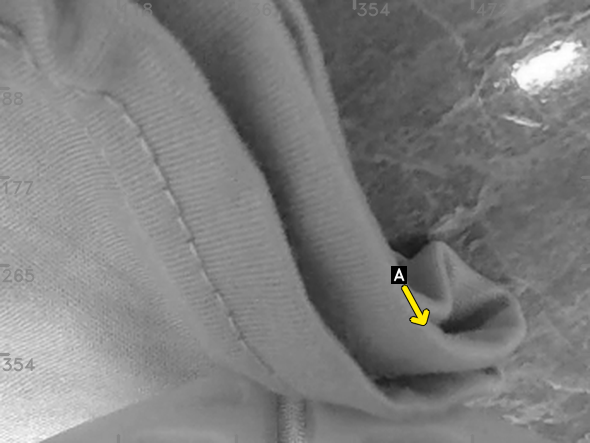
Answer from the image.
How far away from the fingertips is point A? 2.9 cm.
